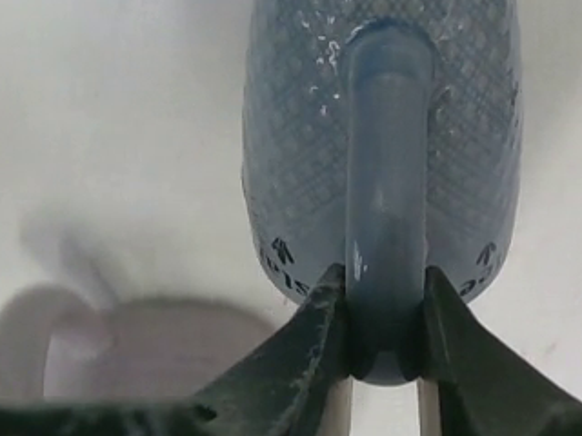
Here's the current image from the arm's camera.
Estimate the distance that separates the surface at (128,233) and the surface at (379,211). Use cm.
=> 13.3 cm
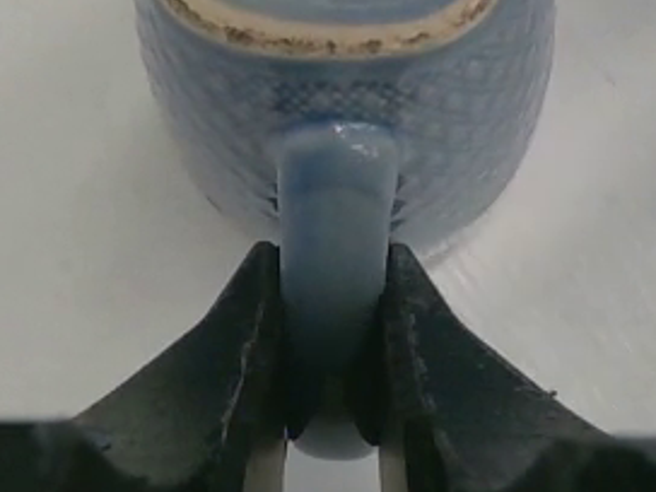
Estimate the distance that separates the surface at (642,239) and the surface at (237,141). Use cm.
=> 12.0 cm
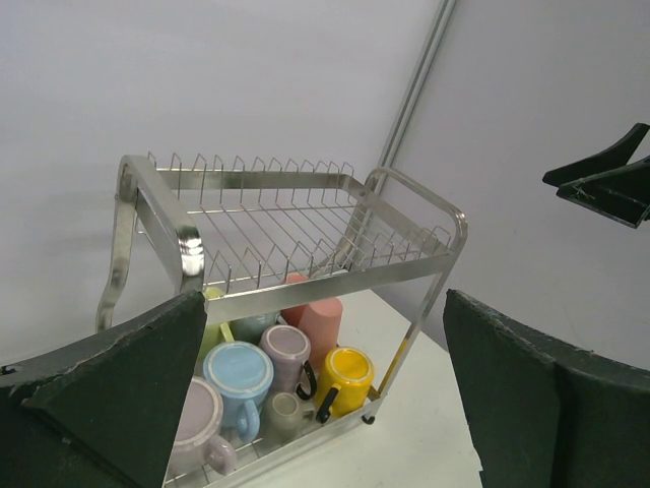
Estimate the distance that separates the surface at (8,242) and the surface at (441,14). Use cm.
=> 89.6 cm
